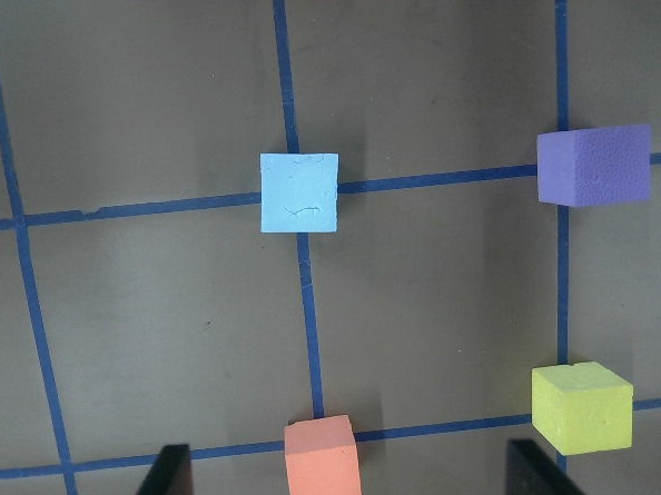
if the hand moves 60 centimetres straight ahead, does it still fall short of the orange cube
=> no
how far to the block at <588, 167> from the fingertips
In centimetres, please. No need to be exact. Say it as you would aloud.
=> thirty-three centimetres
